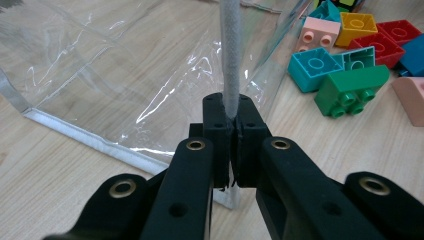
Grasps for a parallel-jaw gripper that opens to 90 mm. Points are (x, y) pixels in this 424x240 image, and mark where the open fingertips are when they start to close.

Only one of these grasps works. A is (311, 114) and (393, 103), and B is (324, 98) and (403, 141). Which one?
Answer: A

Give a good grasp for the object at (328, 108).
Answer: [[307, 115], [387, 84]]

